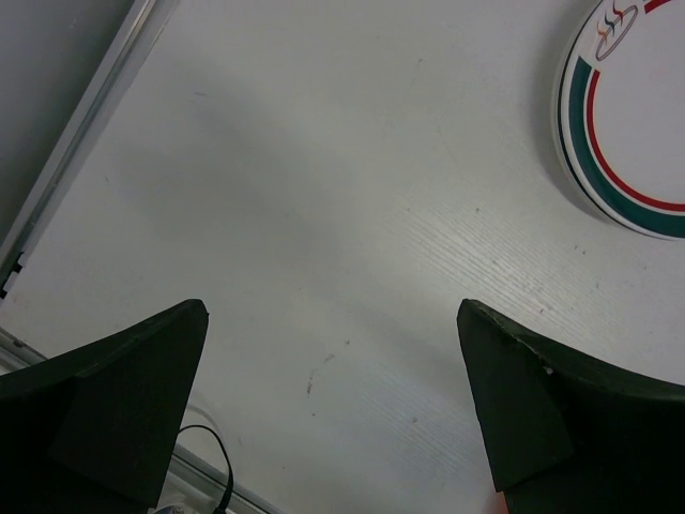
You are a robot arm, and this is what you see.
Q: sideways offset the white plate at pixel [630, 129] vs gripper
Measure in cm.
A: 22.1 cm right
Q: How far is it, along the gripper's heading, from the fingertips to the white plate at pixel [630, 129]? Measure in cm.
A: approx. 19.3 cm
